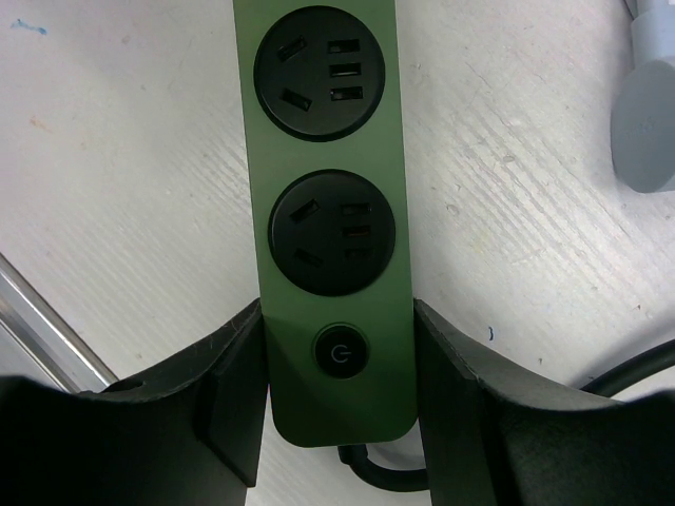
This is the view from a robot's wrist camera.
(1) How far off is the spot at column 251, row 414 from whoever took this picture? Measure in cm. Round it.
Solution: Its depth is about 11 cm.
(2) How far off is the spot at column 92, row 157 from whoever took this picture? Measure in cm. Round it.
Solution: About 17 cm.
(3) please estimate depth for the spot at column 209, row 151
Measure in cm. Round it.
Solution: It's about 16 cm away.
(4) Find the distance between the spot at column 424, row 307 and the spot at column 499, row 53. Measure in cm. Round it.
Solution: Somewhere around 9 cm.
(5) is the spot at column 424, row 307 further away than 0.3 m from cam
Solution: No.
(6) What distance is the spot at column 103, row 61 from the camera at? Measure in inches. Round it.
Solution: It's 6 in away.
